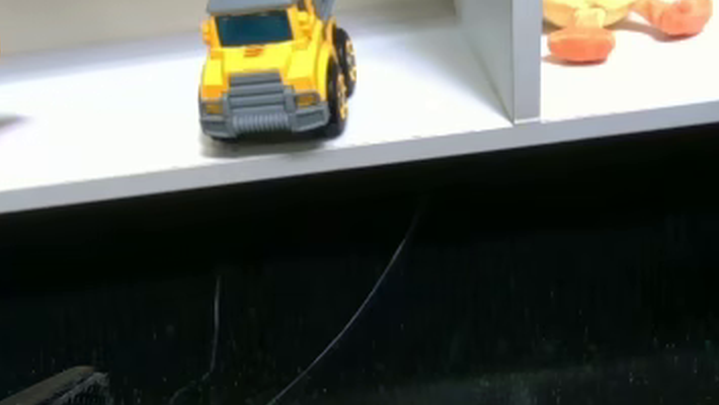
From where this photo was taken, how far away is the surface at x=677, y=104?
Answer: About 288 mm from the camera.
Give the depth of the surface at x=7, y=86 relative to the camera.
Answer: I'd estimate 413 mm.
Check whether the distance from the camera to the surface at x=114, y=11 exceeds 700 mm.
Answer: no
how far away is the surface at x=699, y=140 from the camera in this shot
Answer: I'd estimate 437 mm.
